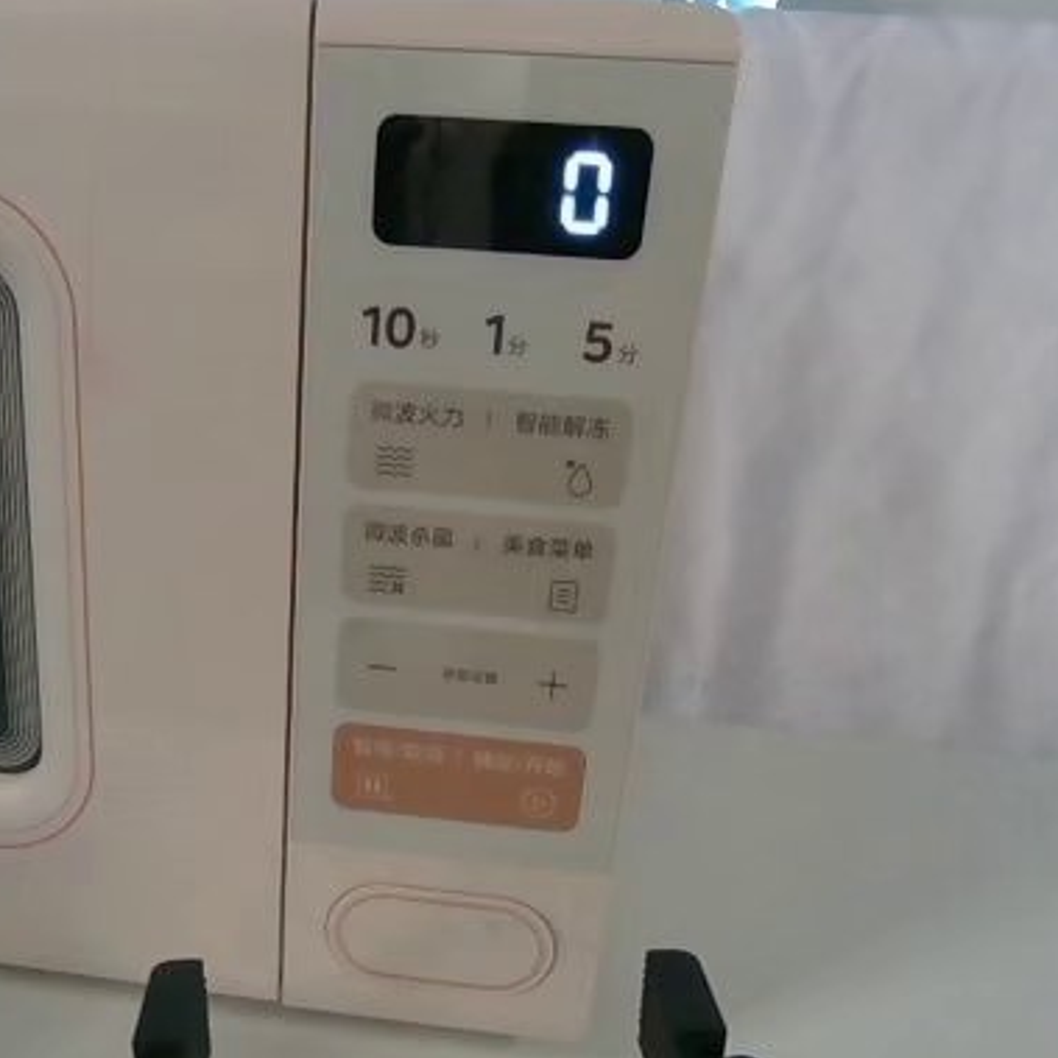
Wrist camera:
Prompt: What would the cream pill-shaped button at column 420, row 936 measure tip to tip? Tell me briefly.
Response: About 0.057 m, I think.

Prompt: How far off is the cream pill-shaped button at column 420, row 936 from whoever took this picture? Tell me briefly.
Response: Roughly 0.276 m.

